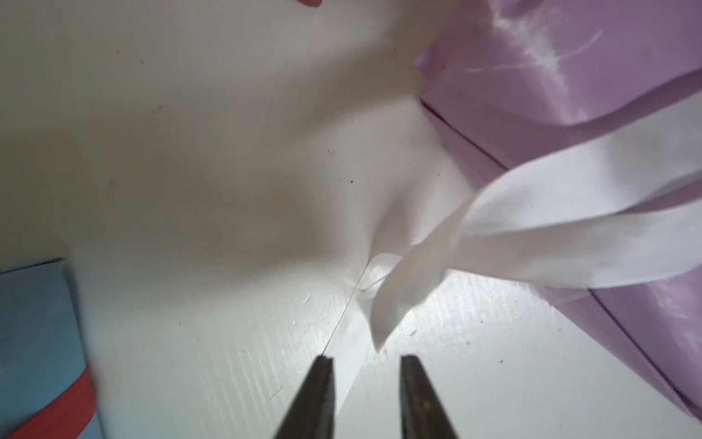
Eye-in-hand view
Tell me how far into the scene point (350, 415) sits, measured from the camera. (in millimeters) Answer in a sentence. Seen from the camera, point (350, 415) lies at a depth of 168 mm.
Of point (613, 164) and point (404, 105), is the latter farther from the camera? yes
Tell me the distance from the viewpoint to point (254, 13). (in millimeters) Answer in a sentence. By my estimate, point (254, 13) is 131 mm from the camera.
how far is point (350, 415) from point (254, 13) in real life
(in millimeters) Answer in a sentence. Measured point to point, point (254, 13) and point (350, 415) are 189 mm apart.
how far is it point (613, 164) to point (404, 105)
(in millimeters) Answer in a sentence. Taking depth into account, point (613, 164) and point (404, 105) are 90 mm apart.
Tell me the distance between the camera and point (329, 80). (in millimeters) Answer in a sentence. From the viewpoint of this photo, point (329, 80) is 137 mm away.
So how far is point (329, 80) from point (340, 166)? (in millimeters) Answer in a sentence. Between point (329, 80) and point (340, 166), the distance is 37 mm.
